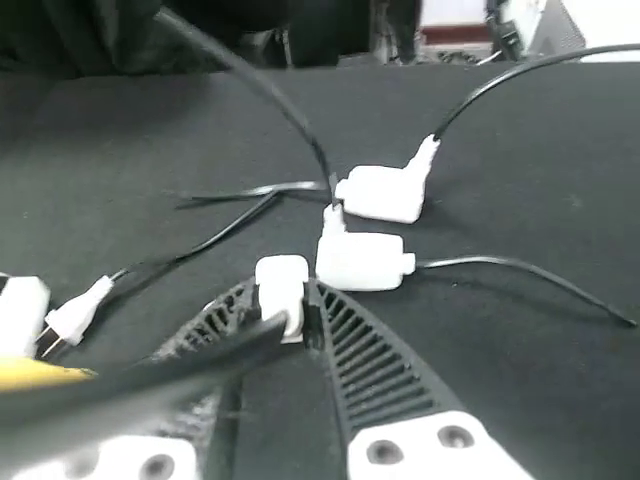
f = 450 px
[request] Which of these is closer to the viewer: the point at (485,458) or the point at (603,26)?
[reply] point at (485,458)
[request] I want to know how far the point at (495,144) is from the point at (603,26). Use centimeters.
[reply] 59.8
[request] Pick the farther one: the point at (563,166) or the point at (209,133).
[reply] point at (209,133)
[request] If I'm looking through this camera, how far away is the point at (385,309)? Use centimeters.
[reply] 26.1
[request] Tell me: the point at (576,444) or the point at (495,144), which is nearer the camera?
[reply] point at (576,444)
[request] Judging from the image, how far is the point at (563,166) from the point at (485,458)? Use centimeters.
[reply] 29.2
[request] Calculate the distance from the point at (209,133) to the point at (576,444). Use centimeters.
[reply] 31.8
